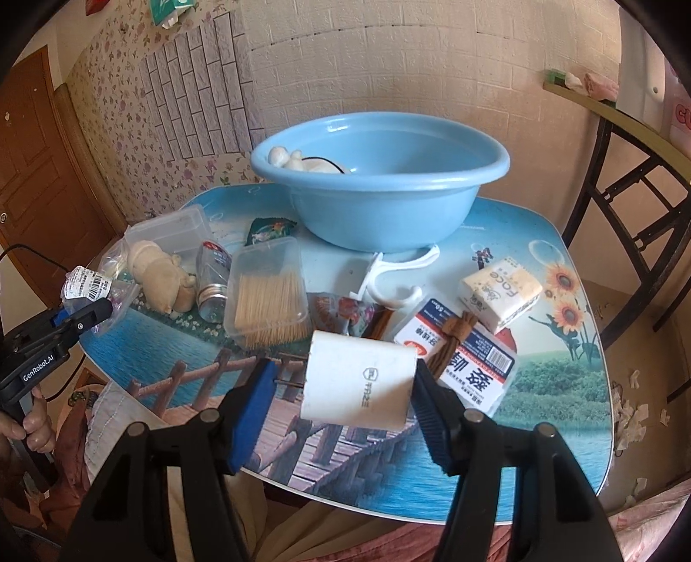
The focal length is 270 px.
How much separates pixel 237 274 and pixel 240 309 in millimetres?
36

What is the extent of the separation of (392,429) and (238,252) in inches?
7.37

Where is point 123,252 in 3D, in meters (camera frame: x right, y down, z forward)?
(-0.298, -0.043, 0.266)

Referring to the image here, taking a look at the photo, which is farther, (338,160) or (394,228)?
(338,160)

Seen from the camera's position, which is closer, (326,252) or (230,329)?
(230,329)

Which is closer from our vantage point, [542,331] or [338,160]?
[542,331]

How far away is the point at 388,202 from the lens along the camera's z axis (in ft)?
0.59

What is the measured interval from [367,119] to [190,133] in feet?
3.25

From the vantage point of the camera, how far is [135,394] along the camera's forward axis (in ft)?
0.52

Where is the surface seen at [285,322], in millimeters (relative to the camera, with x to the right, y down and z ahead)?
(-39, 27, 169)

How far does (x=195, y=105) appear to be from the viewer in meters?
0.77

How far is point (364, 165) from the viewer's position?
0.35 meters

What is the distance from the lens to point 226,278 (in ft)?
0.69

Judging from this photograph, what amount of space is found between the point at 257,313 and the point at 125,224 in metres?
2.21

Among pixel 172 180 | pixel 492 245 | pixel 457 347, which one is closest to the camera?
pixel 457 347

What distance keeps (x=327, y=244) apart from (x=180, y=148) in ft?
3.84

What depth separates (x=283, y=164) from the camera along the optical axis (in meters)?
0.21

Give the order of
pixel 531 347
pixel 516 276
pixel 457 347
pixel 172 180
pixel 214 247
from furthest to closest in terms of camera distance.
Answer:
pixel 172 180, pixel 214 247, pixel 516 276, pixel 531 347, pixel 457 347

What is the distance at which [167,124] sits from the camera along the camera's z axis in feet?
2.83

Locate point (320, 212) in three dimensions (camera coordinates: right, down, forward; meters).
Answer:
(-0.020, -0.056, 0.211)

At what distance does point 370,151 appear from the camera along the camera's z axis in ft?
1.11

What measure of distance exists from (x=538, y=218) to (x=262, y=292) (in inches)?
13.60

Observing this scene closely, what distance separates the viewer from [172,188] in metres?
1.17
